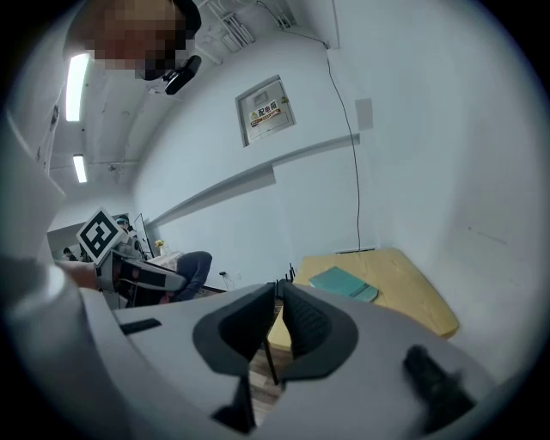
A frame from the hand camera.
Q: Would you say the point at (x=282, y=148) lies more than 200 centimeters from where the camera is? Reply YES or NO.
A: NO
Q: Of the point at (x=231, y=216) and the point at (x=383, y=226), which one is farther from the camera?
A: Of the point at (x=383, y=226) and the point at (x=231, y=216), the more remote from the camera is the point at (x=231, y=216).
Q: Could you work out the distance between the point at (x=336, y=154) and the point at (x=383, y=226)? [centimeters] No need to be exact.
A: The real-world distance between the point at (x=336, y=154) and the point at (x=383, y=226) is approximately 59 centimeters.
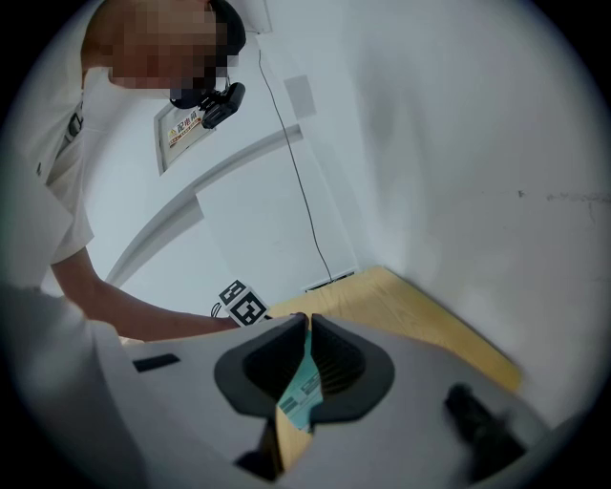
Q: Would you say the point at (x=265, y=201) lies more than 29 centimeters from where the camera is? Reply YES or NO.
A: YES
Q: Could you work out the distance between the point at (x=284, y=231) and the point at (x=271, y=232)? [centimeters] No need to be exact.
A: The real-world distance between the point at (x=284, y=231) and the point at (x=271, y=232) is approximately 7 centimeters.
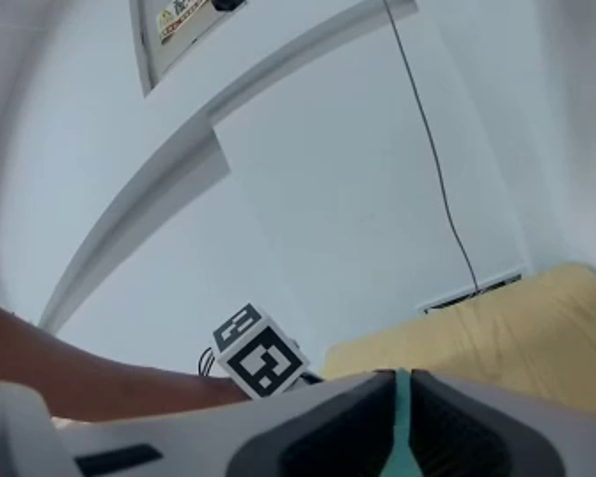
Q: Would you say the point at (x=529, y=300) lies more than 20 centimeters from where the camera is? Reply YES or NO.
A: YES
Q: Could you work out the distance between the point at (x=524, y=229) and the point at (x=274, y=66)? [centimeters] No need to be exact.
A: The real-world distance between the point at (x=524, y=229) and the point at (x=274, y=66) is approximately 80 centimeters.
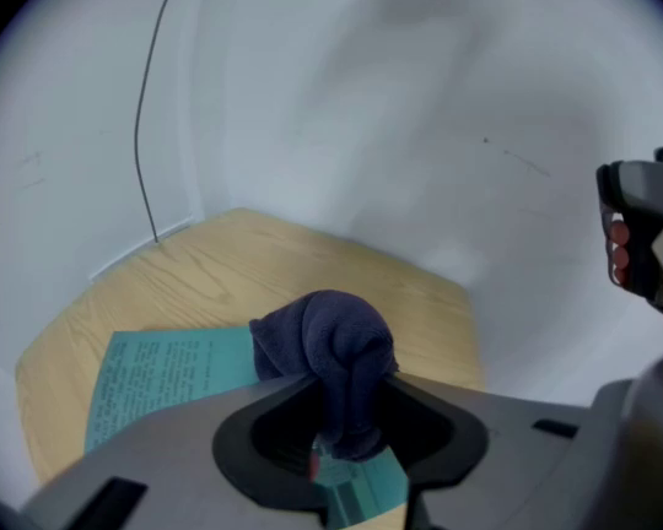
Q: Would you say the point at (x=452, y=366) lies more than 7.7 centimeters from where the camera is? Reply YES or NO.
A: YES
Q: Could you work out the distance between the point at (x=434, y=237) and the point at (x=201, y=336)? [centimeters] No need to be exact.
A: The real-world distance between the point at (x=434, y=237) and the point at (x=201, y=336) is approximately 40 centimeters.
